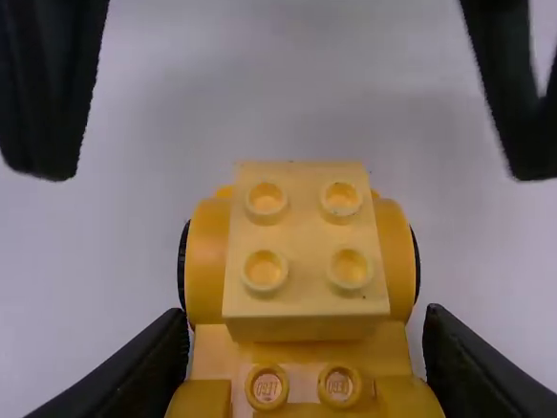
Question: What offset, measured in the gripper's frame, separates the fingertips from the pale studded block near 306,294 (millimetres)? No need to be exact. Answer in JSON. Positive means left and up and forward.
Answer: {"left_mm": 0, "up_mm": 23, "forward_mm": -13}

